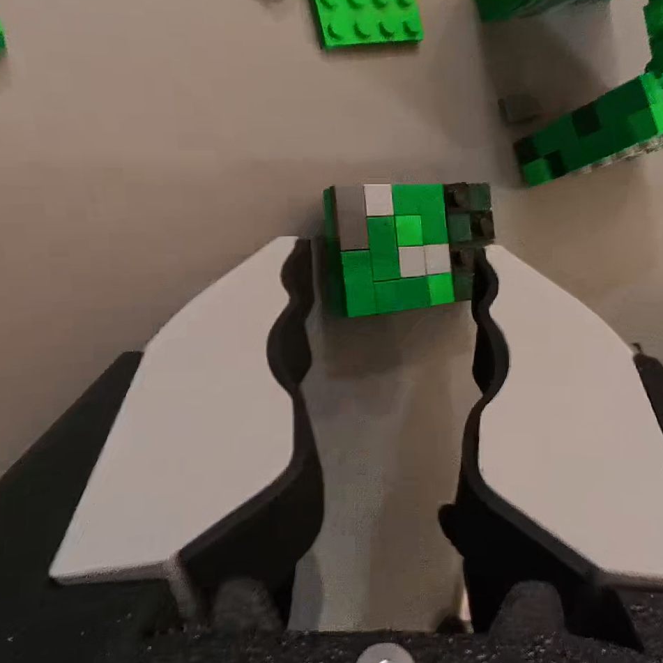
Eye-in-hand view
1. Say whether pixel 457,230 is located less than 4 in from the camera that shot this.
nope
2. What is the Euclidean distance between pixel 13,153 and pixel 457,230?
approximately 4.1 in
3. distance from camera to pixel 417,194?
approximately 5.6 in
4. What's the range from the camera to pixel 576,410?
approximately 3.1 in
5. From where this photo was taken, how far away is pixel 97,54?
approximately 5.0 in
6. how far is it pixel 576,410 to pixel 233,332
approximately 2.2 in
